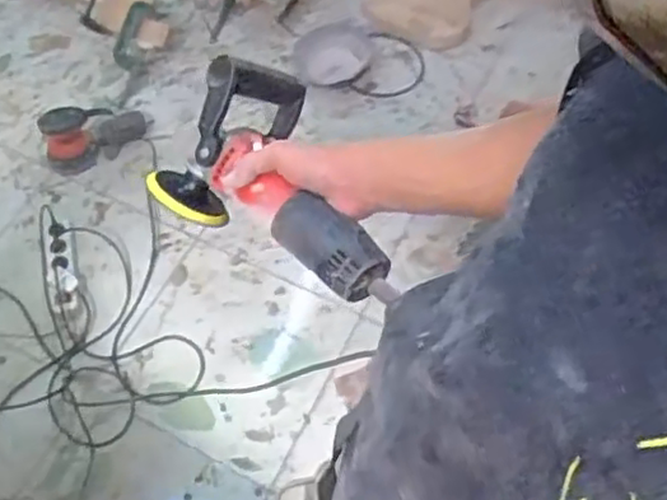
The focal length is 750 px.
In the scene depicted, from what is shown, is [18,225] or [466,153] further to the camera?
[18,225]

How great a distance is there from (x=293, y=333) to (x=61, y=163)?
64.8 cm

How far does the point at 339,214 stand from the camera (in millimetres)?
666

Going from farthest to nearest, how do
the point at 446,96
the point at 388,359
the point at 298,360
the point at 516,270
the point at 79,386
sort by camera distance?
1. the point at 446,96
2. the point at 298,360
3. the point at 79,386
4. the point at 388,359
5. the point at 516,270

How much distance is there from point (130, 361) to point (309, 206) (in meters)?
0.902

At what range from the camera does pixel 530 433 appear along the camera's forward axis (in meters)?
0.306

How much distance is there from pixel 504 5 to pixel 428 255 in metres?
0.754

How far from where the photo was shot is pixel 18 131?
1.644 metres

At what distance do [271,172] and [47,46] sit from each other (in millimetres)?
1355

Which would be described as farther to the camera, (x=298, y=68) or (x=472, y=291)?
(x=298, y=68)

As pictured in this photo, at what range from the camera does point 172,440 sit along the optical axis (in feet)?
4.516

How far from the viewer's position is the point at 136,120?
1.707 metres

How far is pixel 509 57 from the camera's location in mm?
1920

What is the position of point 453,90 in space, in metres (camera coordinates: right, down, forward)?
(0.298, -0.402, 1.900)

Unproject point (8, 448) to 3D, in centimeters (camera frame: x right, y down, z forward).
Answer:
(-60.5, 36.9, 136.0)

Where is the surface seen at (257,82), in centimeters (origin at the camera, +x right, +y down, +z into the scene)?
(-7.1, -15.6, 68.3)

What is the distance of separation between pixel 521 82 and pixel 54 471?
4.575ft

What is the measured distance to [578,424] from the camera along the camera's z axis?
0.911 ft

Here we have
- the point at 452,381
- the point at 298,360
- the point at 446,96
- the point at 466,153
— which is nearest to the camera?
the point at 452,381

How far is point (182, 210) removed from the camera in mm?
739

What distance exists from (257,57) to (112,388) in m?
0.944

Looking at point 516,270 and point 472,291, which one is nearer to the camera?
point 516,270

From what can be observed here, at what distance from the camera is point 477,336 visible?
345mm
